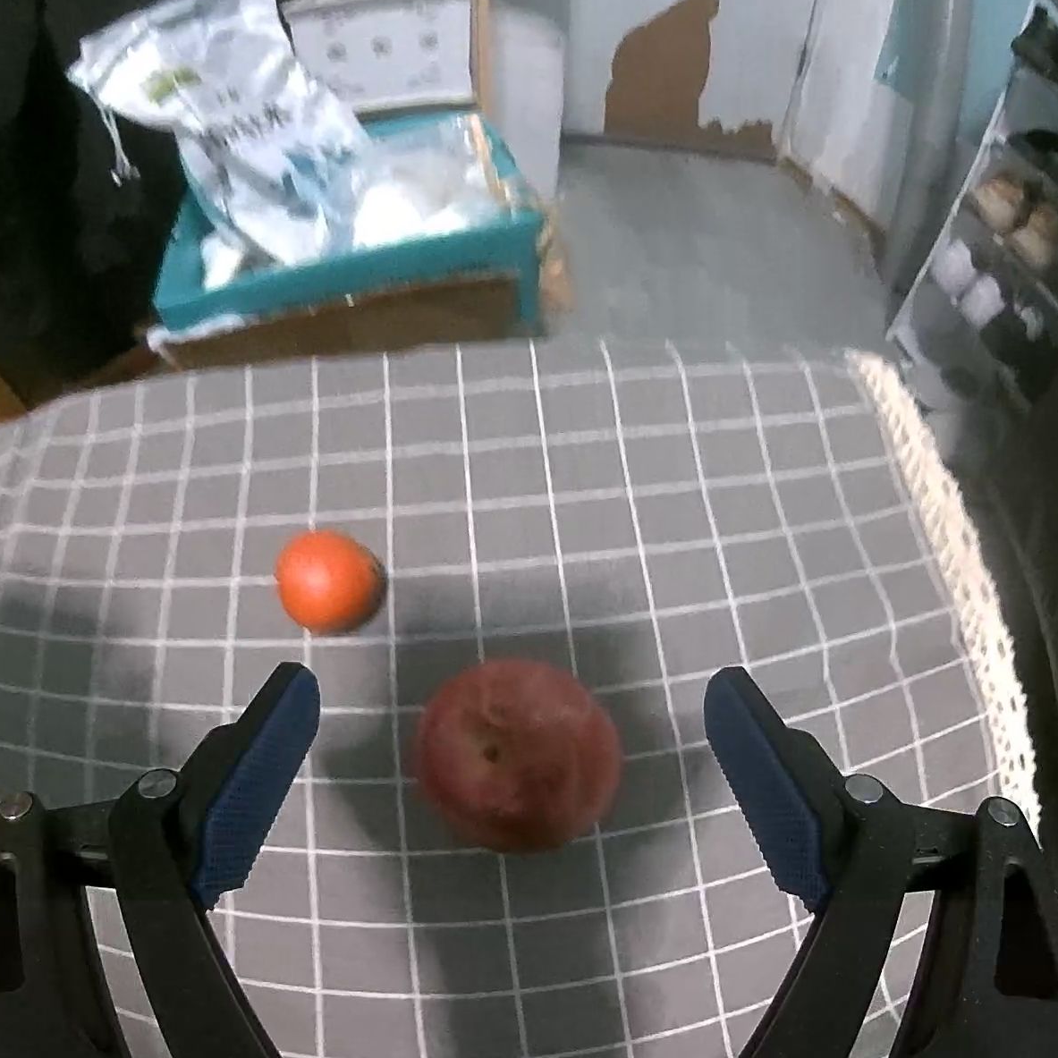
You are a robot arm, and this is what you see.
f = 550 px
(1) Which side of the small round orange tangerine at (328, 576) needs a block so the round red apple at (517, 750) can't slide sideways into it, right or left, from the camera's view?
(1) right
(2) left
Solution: (1) right
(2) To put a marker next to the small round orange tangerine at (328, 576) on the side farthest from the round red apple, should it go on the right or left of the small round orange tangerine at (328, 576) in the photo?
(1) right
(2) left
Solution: (2) left
